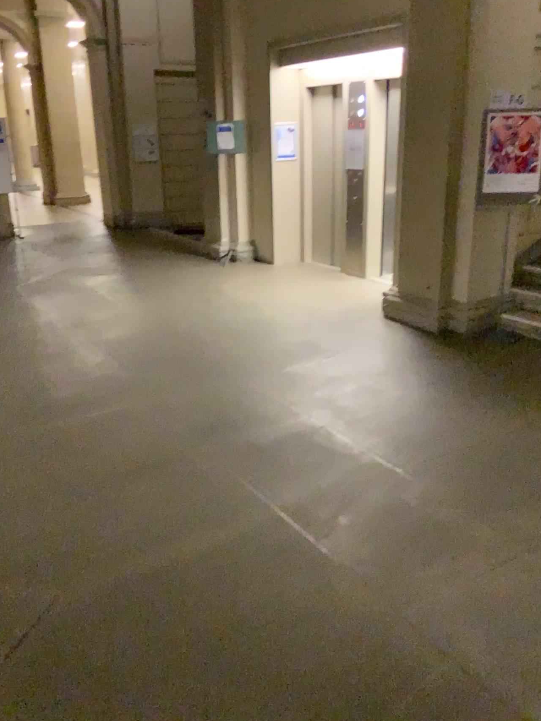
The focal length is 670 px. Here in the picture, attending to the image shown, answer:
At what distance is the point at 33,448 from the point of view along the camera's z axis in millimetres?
3861

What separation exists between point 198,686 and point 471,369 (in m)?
3.39

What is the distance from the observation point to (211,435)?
3979 mm

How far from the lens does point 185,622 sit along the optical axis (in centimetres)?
248

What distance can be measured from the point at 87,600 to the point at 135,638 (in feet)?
1.00

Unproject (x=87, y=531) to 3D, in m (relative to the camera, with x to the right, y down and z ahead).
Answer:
(-0.82, 0.77, 3.07)

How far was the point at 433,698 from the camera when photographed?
7.01ft

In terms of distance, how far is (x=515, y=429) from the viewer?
3983 millimetres

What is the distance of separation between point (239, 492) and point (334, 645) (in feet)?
3.66

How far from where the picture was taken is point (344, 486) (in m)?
3.39

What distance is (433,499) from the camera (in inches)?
128

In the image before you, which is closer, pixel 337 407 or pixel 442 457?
pixel 442 457

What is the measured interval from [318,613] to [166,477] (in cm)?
129

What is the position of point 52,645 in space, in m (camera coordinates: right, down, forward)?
(-0.76, 0.99, 2.39)

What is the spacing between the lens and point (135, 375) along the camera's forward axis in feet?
16.2

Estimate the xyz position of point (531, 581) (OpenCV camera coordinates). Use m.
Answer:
(1.02, 0.87, 2.66)

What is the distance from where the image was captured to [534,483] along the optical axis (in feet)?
11.1

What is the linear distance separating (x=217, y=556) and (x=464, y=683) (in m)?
1.10

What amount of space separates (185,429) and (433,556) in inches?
69.4
